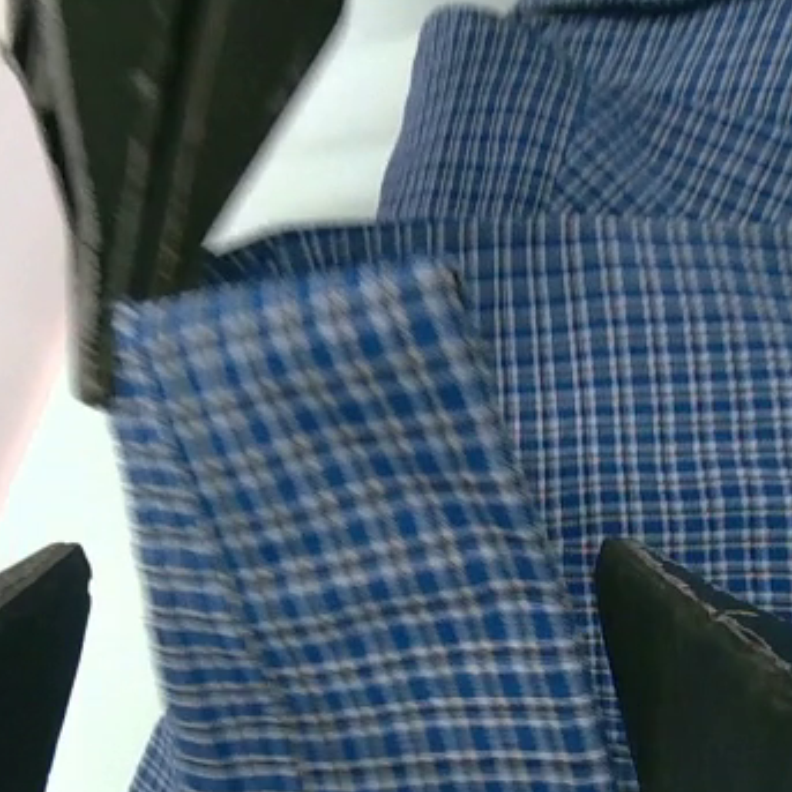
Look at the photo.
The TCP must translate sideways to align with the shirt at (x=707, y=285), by 8.9 centimeters right.
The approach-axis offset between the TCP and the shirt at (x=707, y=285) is 8.9 centimeters.
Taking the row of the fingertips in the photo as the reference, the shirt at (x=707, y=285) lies above it.
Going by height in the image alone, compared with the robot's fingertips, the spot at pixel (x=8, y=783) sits lower.
